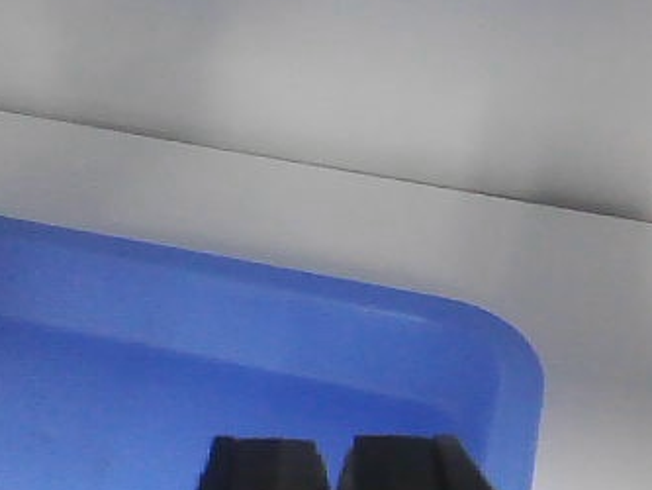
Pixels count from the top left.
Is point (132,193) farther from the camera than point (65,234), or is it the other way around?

point (132,193)

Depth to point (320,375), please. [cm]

35 centimetres

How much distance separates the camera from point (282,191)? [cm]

47 centimetres

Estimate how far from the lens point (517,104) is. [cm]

45 centimetres

